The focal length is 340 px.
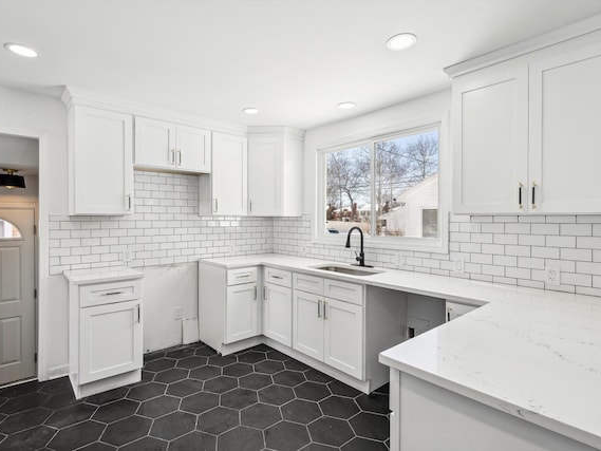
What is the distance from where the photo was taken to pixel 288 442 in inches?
82.8

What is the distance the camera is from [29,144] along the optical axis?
2.96 metres

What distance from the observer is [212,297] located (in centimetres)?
357

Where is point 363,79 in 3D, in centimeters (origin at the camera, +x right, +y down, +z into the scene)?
(48, -111, 259)

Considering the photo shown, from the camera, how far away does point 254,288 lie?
358 cm

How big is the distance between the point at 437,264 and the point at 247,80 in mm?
2159

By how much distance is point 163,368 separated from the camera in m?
3.12

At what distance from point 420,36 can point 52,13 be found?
6.66 feet

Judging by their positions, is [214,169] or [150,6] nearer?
[150,6]

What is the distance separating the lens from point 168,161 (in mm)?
3280

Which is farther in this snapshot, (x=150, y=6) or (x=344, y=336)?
(x=344, y=336)

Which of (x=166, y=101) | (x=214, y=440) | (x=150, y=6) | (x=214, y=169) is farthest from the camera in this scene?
(x=214, y=169)

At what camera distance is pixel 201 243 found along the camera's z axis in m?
3.88

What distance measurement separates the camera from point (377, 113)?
10.9 ft

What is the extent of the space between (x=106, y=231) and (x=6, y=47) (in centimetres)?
164

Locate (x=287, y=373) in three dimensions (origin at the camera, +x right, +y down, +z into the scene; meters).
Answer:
(-0.12, 1.34, 3.04)

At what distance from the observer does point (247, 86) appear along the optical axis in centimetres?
272

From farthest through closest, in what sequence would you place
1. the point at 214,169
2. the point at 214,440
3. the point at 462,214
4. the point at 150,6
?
the point at 214,169, the point at 462,214, the point at 214,440, the point at 150,6

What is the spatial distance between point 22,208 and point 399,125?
145 inches

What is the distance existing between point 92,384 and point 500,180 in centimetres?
336

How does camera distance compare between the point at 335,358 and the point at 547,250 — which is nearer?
the point at 547,250

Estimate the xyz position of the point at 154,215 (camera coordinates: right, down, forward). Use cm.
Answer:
(-155, -10, 353)

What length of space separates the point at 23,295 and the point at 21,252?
1.34ft
